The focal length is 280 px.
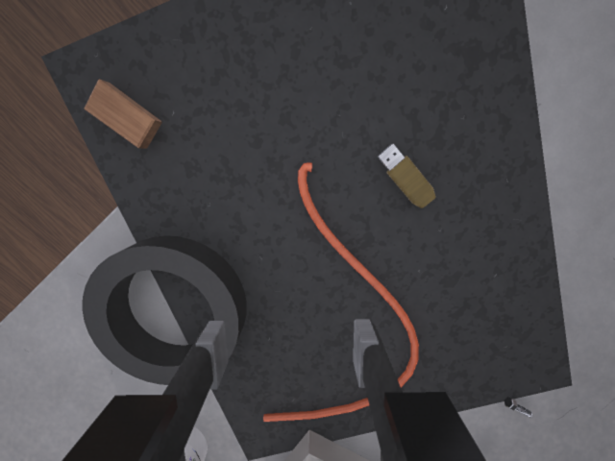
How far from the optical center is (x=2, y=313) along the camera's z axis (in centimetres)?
107.4

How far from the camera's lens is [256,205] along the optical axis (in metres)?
0.198

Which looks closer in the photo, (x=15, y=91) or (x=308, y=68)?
(x=308, y=68)

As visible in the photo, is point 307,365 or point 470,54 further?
point 307,365

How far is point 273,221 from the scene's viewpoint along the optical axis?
20.1 centimetres

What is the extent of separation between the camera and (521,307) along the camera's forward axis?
0.698 ft

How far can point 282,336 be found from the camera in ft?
0.738

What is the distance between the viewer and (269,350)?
0.228 meters

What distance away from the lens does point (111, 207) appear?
955 millimetres

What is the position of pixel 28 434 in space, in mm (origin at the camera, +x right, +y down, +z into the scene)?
(-257, 188, 260)

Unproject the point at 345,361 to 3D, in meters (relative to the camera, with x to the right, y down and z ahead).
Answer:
(0.031, 0.107, 0.229)

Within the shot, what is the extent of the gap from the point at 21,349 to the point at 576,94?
449 mm

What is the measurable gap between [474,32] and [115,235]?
0.272 meters

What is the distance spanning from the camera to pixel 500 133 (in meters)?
0.181

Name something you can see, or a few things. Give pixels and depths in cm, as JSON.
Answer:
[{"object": "plug", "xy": [406, 177], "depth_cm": 18.2}, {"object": "bolt", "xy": [514, 405], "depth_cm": 22.7}, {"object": "block", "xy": [122, 114], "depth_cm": 17.4}]

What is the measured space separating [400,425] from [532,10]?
228 mm

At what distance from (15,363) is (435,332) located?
350mm

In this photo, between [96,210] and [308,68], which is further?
[96,210]
